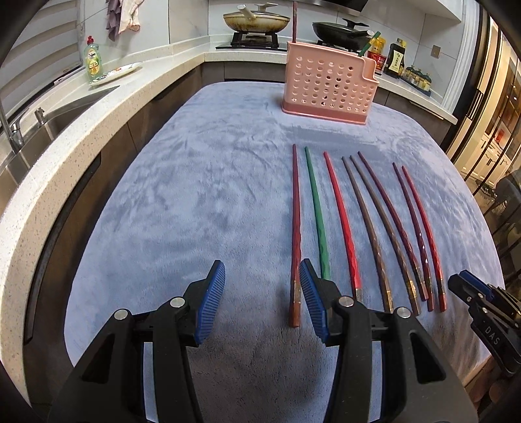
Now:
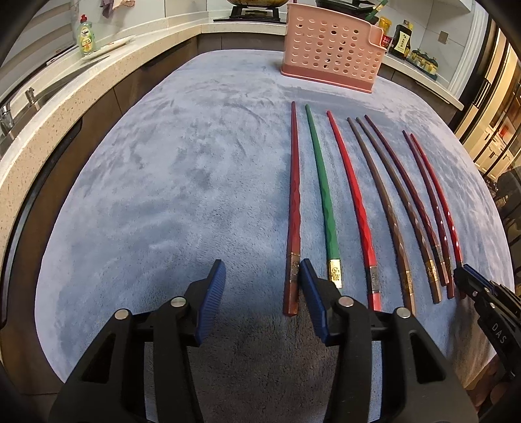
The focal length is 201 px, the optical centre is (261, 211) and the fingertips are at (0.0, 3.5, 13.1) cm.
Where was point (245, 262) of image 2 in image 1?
[259, 289]
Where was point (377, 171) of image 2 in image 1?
[366, 207]
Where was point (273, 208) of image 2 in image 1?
[280, 246]
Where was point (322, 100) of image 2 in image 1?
[320, 140]
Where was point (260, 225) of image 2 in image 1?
[270, 260]
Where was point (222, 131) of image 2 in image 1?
[234, 176]
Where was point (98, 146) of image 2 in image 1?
[119, 183]
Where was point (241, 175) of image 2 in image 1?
[253, 218]
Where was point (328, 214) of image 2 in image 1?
[323, 249]
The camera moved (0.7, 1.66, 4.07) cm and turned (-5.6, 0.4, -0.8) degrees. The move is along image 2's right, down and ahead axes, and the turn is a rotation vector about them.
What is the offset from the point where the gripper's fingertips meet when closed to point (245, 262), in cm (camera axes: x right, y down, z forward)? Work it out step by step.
Same point in image 1: (259, 289)
Lens distortion: small
With the camera's turn undone = (259, 289) rotated by (5.6, -0.4, 0.8) degrees = (257, 267)
Disparity in x = 257 - 245 = 12 px
Pixels from centre = 257 - 261 = -4 px
Depth = (focal length × move right - pixels from centre × move ahead) / disparity = (201 × 0.7 - (-4) × 4.07) / 12 = (140.7 - (-16.28)) / 12 = 156.98 / 12 = 13.1 cm
Right of the camera = (x - centre x) × depth / focal length = (245 - 261) × 13.1 / 201 = -1.0 cm
Down from the camera = (y - centre y) × depth / focal length = (262 - 211) × 13.1 / 201 = 3.3 cm
From the fingertips = (right, down, depth) - fingertips = (-1.0, 3.3, 13.1) - (0.0, 3.5, 13.1) = (-1.0, -0.2, 0.0) cm
Is that point where the fingertips would close? yes
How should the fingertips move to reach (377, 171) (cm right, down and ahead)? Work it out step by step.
Same point in image 1: (366, 207)
Lens distortion: too large to triangulate
Depth ≈ 17.1 cm
Right of the camera ≈ 11.5 cm
Down from the camera ≈ -3.9 cm
From the fingertips = (right, down, depth) - fingertips = (11.5, -3.9, 17.1) - (0.0, 3.5, 13.1) = (11.5, -7.4, 4.0) cm
Is that point where the fingertips would close? no
